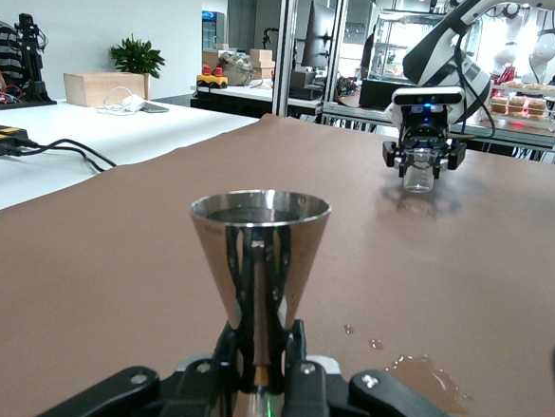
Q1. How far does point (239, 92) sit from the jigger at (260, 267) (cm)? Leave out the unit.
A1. 189

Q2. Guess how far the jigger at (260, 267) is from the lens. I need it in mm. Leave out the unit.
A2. 108

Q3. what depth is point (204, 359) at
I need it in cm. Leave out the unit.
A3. 12

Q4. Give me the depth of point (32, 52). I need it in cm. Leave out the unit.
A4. 111

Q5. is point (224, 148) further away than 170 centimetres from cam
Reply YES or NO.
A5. NO.

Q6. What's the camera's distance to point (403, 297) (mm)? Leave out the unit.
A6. 364

